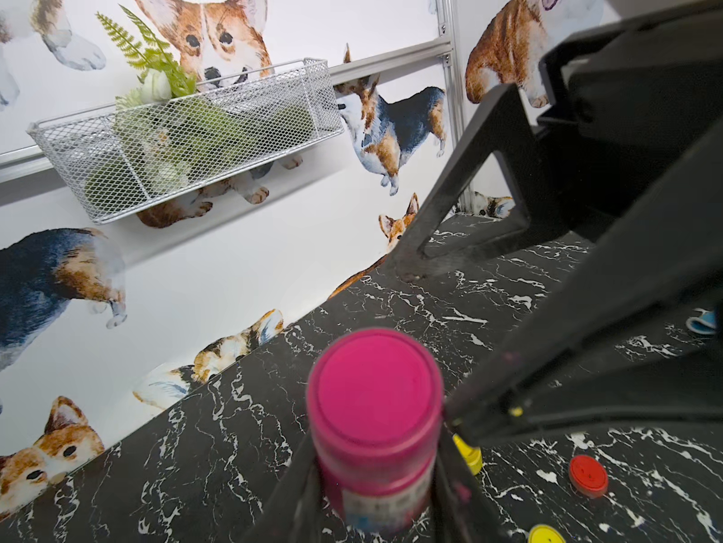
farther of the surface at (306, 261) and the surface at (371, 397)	surface at (306, 261)
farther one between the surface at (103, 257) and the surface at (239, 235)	surface at (239, 235)
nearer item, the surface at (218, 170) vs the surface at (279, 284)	surface at (218, 170)
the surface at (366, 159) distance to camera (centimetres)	73.3
